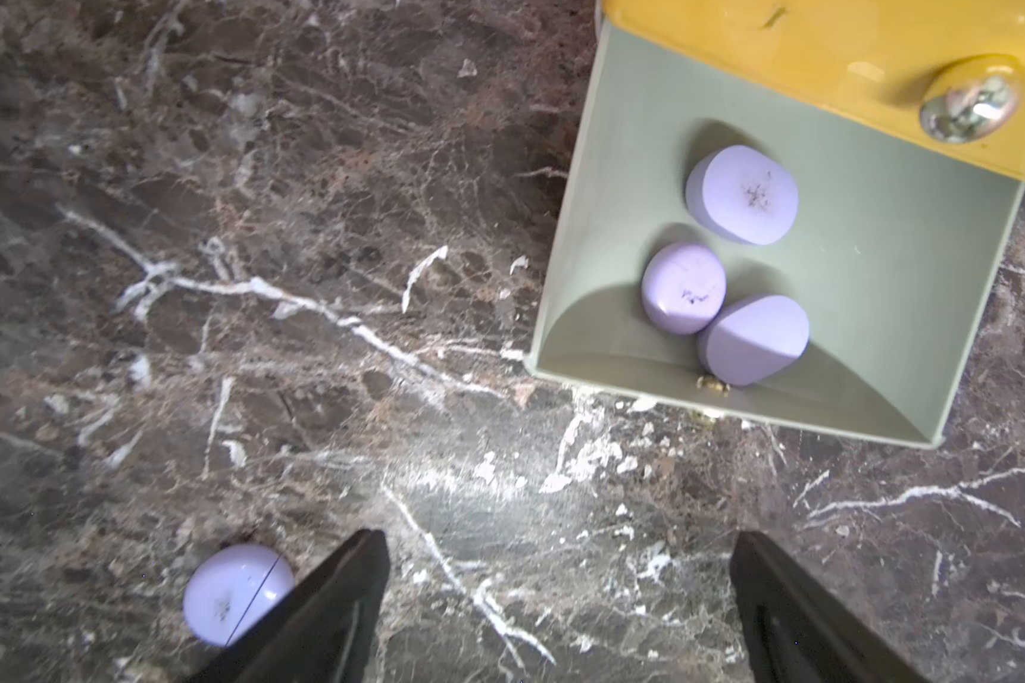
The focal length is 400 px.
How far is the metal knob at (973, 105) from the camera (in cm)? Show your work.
Real span ≈ 2.2 cm
Endpoints: (959, 62), (984, 136)
Span in pixels = sqrt((984 - 959)^2 + (136 - 62)^2) = 78 px
Depth = focal length * real span / span in pixels = 400 * 2.2 / 78 = 11.3 cm
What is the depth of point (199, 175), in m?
0.199
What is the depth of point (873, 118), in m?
0.151
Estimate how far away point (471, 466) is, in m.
0.246
